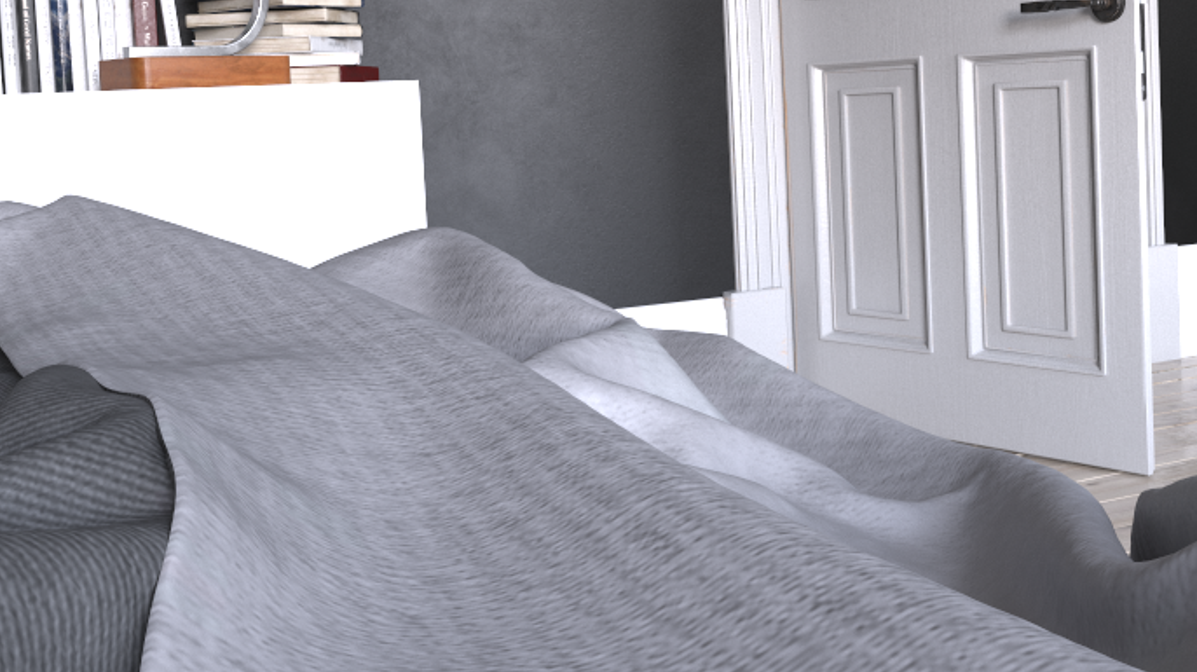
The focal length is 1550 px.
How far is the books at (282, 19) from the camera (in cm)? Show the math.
Opposite edges: (186, 18), (359, 16)
True span ≈ 34.8 cm
Span in pixels = √((359 - 186)² + (18 - 16)²) = 173 px
Depth = focal length · true span / span in pixels = 1550 · 34.8 / 173 = 311.8 cm
